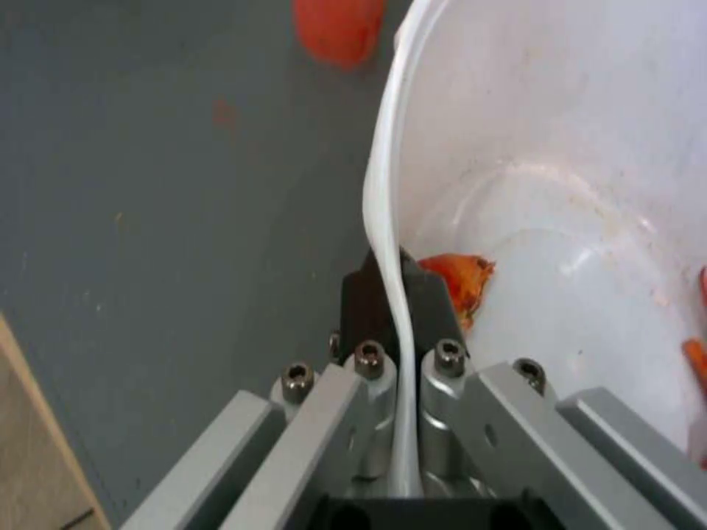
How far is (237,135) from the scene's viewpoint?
0.646 feet

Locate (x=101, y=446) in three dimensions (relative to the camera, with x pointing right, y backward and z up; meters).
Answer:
(-0.100, -0.141, -0.053)

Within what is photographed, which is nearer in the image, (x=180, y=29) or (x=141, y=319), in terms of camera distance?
(x=141, y=319)

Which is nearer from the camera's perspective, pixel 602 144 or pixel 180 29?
pixel 602 144

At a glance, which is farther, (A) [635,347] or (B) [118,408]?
(A) [635,347]

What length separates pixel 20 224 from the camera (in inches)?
6.58

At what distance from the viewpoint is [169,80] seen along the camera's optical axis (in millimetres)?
205

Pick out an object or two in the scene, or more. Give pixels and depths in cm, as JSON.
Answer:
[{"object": "white bowl", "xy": [560, 185], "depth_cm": 18.7}]

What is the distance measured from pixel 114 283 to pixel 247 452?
5.08 inches

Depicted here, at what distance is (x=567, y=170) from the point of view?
18.6 centimetres

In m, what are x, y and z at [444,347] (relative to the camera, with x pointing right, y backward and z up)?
(0.024, -0.095, -0.016)

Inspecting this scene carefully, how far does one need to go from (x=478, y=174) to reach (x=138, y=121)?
0.182 meters

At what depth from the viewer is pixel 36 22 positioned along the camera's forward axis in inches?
8.31

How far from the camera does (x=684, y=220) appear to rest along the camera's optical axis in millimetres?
173

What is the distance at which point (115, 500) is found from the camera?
0.444ft

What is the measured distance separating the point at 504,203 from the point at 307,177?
0.104 metres

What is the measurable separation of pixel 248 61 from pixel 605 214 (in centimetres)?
21.0

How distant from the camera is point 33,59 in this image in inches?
7.93
